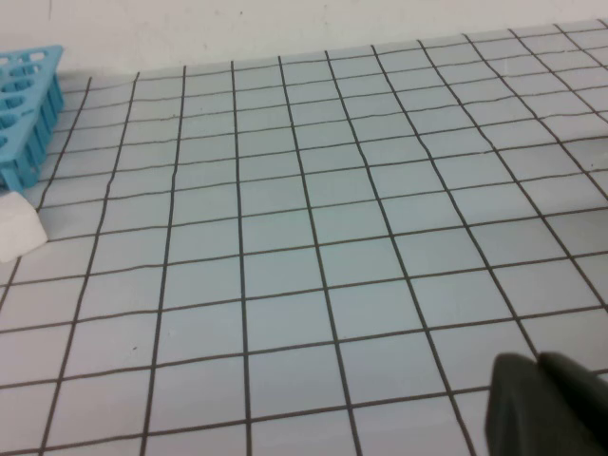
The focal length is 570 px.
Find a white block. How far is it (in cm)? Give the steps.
Location: (22, 232)
Opposite edges: (23, 198), (23, 254)
Apparent size = 254 − 198 = 56 px
Real size ≈ 3.5 cm
Depth = focal length × real size / apparent size = 570 × 3.5 / 56 = 35.6 cm
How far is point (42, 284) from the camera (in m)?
0.347
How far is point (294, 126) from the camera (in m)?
0.477
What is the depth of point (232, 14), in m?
0.559
